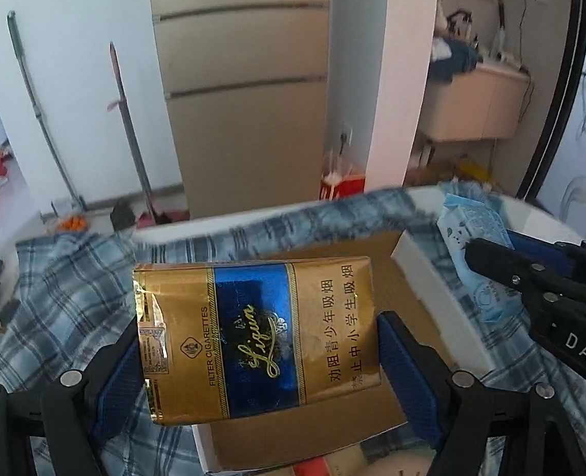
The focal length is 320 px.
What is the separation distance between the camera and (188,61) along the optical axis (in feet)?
2.52

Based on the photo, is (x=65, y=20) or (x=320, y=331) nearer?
(x=320, y=331)

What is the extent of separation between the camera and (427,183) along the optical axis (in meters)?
1.80

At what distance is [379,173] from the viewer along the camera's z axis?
140.2 centimetres

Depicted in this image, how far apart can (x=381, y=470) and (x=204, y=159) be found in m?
1.01

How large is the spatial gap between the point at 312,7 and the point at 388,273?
83.3 cm

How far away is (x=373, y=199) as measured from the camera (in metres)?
0.44

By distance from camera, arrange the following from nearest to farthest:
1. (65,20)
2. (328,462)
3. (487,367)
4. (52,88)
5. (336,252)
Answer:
(328,462) → (487,367) → (336,252) → (65,20) → (52,88)

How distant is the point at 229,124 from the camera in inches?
37.28

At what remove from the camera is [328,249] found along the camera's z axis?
31.9cm

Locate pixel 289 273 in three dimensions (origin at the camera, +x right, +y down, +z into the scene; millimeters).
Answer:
(-1, 12, 106)

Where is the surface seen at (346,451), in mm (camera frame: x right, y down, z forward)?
(42, 155, 190)

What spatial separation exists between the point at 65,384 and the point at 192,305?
4.8 centimetres

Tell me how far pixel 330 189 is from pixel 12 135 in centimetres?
160.8

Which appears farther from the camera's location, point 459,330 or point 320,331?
point 459,330

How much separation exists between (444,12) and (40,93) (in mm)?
2123

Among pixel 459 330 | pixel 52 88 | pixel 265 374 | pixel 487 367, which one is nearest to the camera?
pixel 265 374

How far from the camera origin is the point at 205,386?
0.09 meters

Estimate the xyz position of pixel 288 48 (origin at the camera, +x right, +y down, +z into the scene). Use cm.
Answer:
(-0.5, -57.0, 82.7)

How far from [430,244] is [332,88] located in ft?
4.32

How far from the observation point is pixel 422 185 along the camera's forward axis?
177.7 cm

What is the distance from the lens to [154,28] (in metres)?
0.66

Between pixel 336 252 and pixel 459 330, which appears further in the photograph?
pixel 336 252
